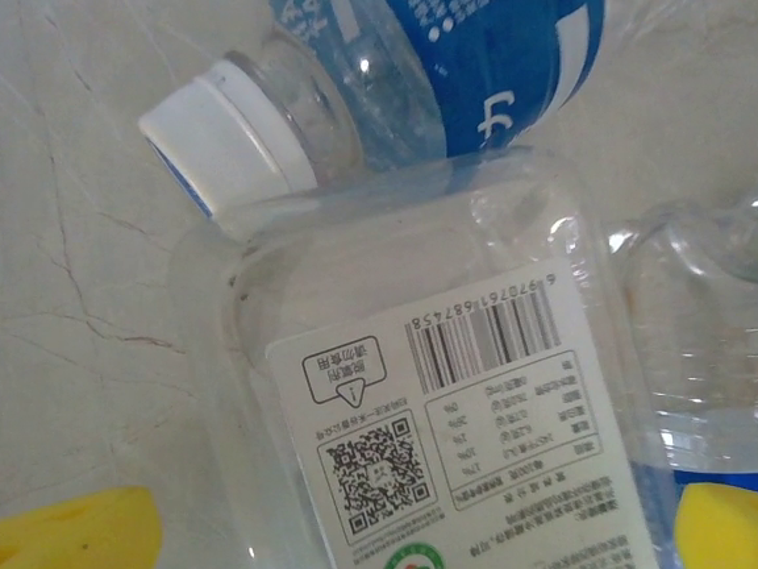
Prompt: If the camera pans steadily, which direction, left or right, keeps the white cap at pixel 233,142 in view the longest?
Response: Left.

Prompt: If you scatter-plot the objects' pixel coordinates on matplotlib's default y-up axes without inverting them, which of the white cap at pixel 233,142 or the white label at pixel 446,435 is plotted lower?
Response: The white cap.

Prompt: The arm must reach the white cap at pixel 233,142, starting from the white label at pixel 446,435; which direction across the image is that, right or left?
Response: Left.

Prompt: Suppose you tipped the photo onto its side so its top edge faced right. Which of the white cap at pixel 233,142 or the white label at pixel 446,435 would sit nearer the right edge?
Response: The white cap.

